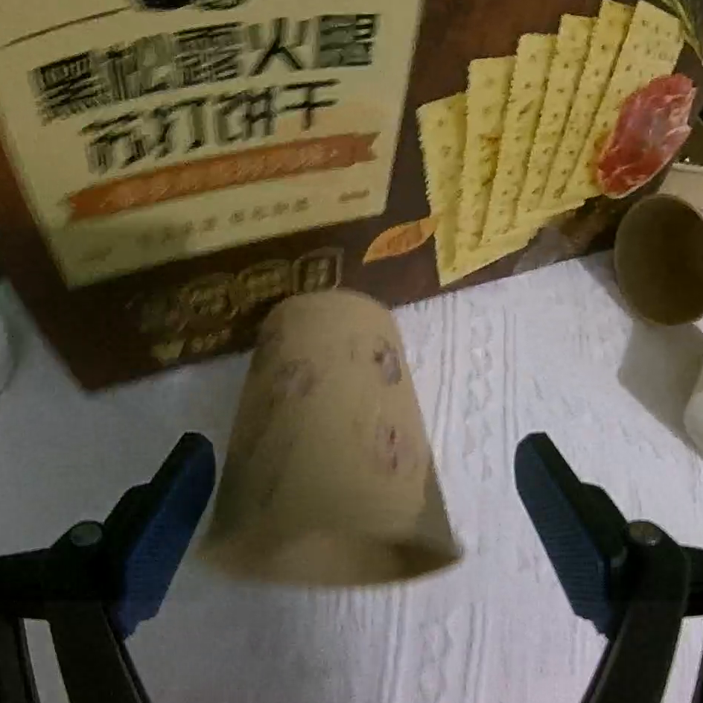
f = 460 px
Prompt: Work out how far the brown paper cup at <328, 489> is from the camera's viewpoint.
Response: Roughly 10.1 centimeters from the viewpoint.

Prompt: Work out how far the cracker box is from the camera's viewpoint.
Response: Roughly 9.4 centimeters from the viewpoint.

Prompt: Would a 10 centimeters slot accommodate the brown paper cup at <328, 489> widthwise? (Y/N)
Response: Y

